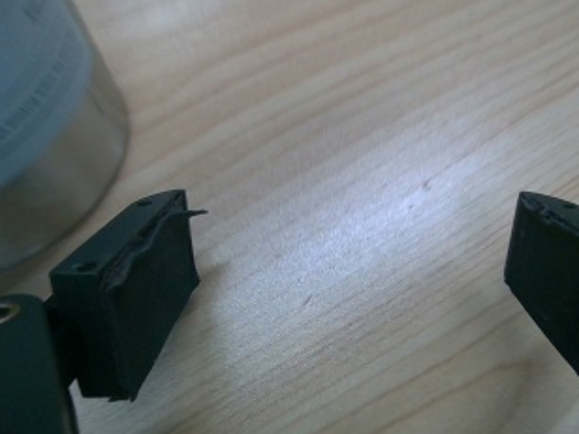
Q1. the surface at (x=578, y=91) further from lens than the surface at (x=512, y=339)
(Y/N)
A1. Y.

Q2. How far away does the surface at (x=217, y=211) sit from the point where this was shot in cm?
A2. Approx. 12.0 centimetres.

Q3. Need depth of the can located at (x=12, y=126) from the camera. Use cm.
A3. Approx. 8.7 centimetres.

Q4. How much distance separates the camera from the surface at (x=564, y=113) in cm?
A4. Approx. 13.5 centimetres.

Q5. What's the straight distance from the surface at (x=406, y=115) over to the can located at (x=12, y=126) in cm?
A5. Approx. 10.8 centimetres.

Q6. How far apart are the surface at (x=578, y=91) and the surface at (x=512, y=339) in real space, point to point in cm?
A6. Approx. 9.9 centimetres.

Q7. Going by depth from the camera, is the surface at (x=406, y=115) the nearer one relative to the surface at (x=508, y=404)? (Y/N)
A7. N.

